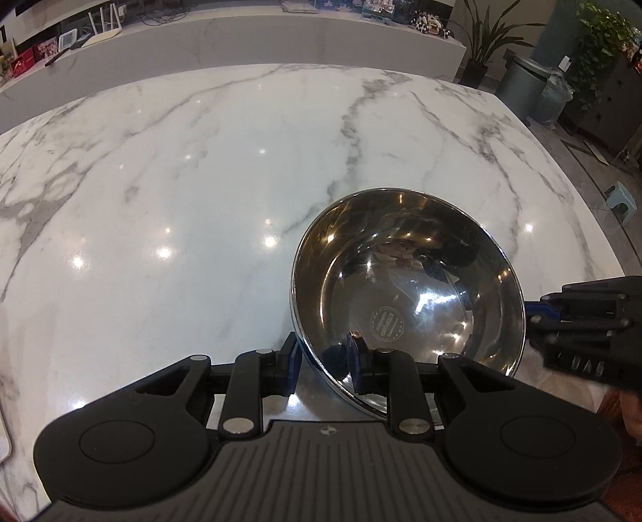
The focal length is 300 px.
### State how much farther from the camera the spot at (x=99, y=201) is than the spot at (x=119, y=382).
2.6 inches

### does the spot at (x=230, y=138) sit closer to the lens than the spot at (x=362, y=42) does
True or false?
True

### What's the distance to the spot at (x=508, y=90) from the camera position?
50.7 inches

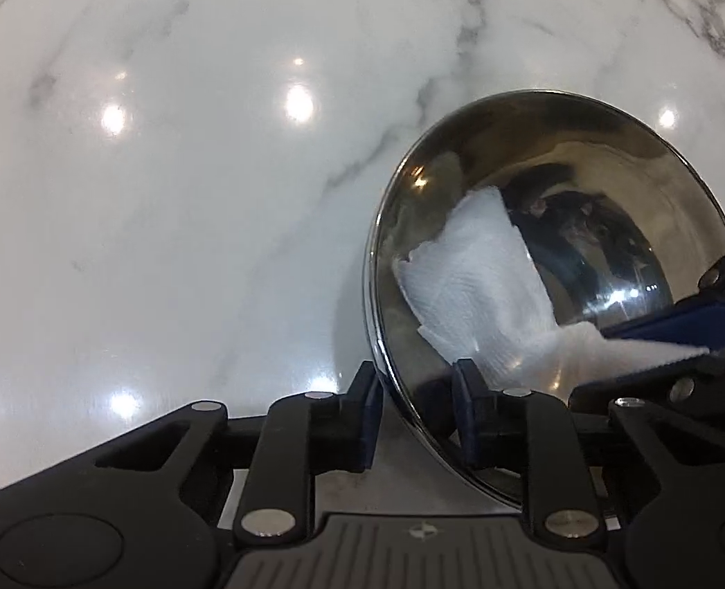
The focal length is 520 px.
### State how much farther from the camera the spot at (x=722, y=155) is than the spot at (x=106, y=161).
1.9 inches

### does the spot at (x=641, y=0) sit closer to the lens than the spot at (x=203, y=276) does
True or false?
False

### What's the distance to the spot at (x=164, y=403) from the camera position?
7.1 inches

